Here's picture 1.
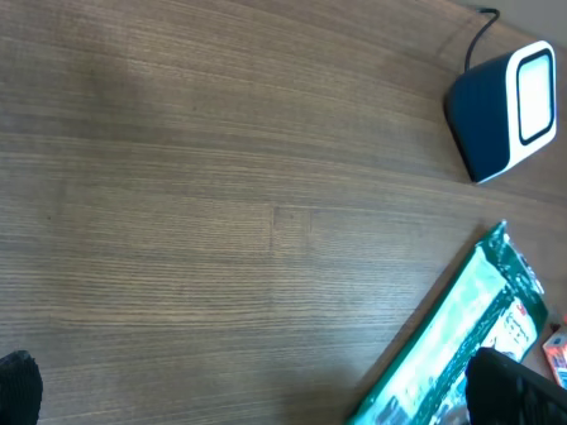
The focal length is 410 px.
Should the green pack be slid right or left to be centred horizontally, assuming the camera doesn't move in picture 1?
left
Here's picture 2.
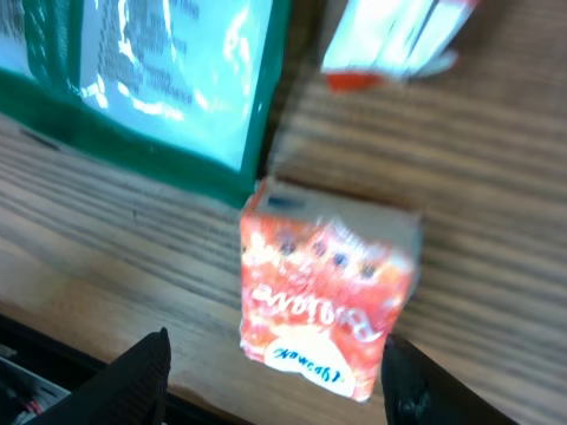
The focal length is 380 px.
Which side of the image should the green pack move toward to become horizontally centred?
right
